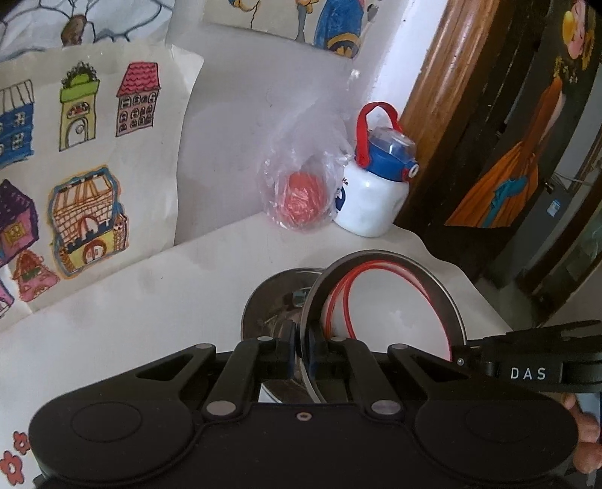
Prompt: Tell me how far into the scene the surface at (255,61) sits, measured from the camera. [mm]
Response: ~228 mm

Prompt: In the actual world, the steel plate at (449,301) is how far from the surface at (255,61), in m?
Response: ~0.277 m

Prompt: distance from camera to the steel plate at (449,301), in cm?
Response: ~18.2 cm

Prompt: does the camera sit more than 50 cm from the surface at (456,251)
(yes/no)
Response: Yes

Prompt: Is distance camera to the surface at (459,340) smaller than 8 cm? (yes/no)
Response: No

